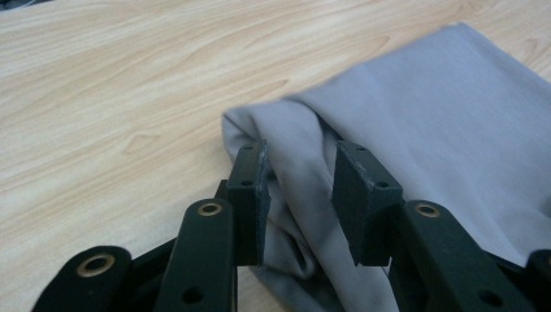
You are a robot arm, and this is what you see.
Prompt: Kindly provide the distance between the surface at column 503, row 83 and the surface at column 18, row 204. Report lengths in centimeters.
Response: 29.3 cm

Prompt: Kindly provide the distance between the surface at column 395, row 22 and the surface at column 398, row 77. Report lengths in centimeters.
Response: 8.0 cm

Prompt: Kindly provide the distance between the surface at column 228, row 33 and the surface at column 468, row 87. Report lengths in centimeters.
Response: 17.9 cm

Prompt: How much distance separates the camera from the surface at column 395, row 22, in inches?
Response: Looks like 9.4 in.

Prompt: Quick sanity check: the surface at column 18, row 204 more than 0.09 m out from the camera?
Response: Yes.

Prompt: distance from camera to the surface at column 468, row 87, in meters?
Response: Somewhere near 0.185 m.

